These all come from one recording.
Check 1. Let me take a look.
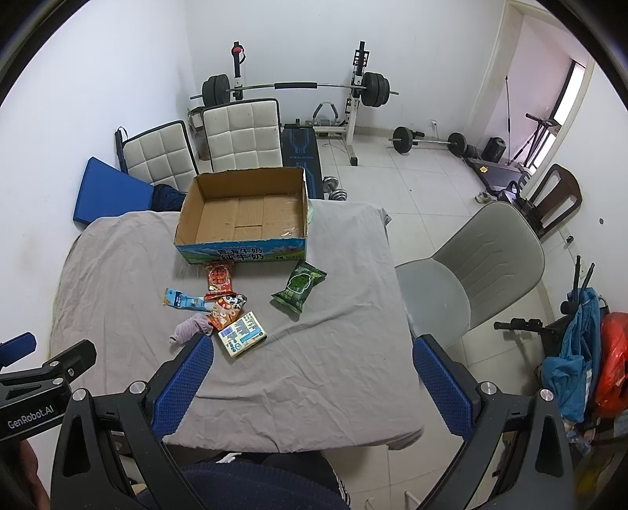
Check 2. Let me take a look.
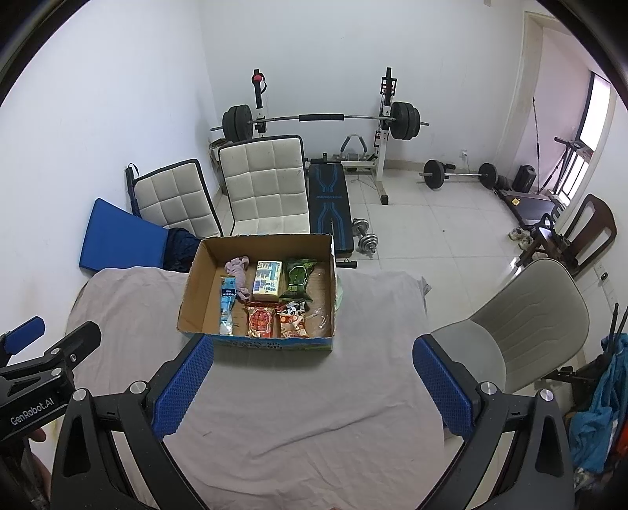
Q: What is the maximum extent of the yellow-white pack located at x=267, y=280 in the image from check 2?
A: 9.6 cm
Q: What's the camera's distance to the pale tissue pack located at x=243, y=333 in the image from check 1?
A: 48.2 cm
